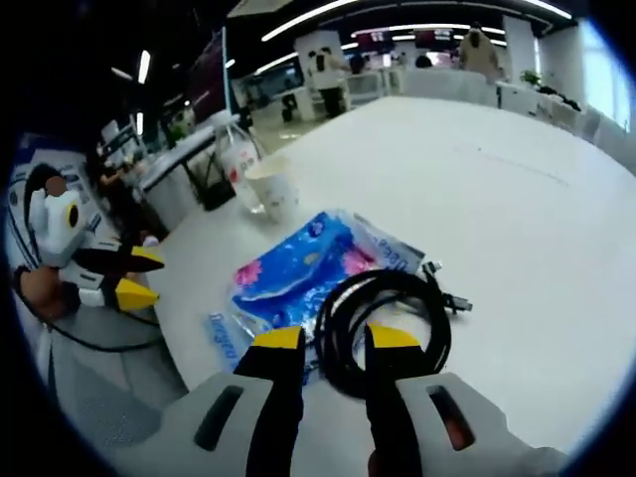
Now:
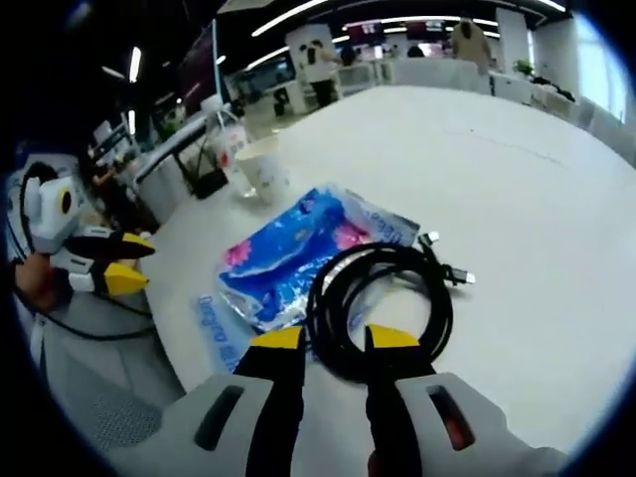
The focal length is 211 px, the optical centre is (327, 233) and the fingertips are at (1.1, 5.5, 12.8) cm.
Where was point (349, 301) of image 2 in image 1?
[355, 326]
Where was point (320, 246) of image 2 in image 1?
[329, 272]
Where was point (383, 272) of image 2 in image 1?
[388, 299]
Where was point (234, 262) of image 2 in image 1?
[244, 283]
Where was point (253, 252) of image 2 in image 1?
[264, 274]
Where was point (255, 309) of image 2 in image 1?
[266, 330]
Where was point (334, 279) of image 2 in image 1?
[342, 303]
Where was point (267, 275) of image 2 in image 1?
[278, 299]
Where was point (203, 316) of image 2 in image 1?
[214, 333]
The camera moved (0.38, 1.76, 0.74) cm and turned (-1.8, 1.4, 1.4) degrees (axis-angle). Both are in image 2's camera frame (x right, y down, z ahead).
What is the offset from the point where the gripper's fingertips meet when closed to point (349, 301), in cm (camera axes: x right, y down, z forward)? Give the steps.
In image 1: (355, 326)
Lens distortion: too large to triangulate
Depth by eye ≈ 14.4 cm
Right of the camera ≈ 1.5 cm
Down from the camera ≈ 4.8 cm
Offset = (right, down, depth) − fingertips = (1.5, 4.8, 14.4) − (1.1, 5.5, 12.8) = (0.4, -0.7, 1.6) cm
Would the fingertips close on that exact spot? no
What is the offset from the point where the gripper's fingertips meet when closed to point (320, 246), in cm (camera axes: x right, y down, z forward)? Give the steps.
In image 1: (329, 272)
Lens distortion: small
With the camera's turn undone = (329, 272) rotated by (1.8, -1.4, -1.4) degrees = (325, 265)
Parallax in y = 265 − 246 = 19 px
Pixels from centre = 265 − 233 = 32 px
Depth = (focal length × move down − pixels from centre × move ahead) ÷ parallax = (211 × 1.76 − 32 × 0.74) ÷ 19 = (371.36 − 23.68) ÷ 19 = 347.68 ÷ 19 = 18.3 cm
Right of the camera = (x − centre x) × depth ÷ focal length = (320 − 327) × 18.3 ÷ 211 = -0.6 cm
Down from the camera = (y − centre y) × depth ÷ focal length = (246 − 233) × 18.3 ÷ 211 = 1.1 cm
Offset = (right, down, depth) − fingertips = (-0.6, 1.1, 18.3) − (1.1, 5.5, 12.8) = (-1.7, -4.4, 5.5) cm
Would the fingertips close on that exact spot? no
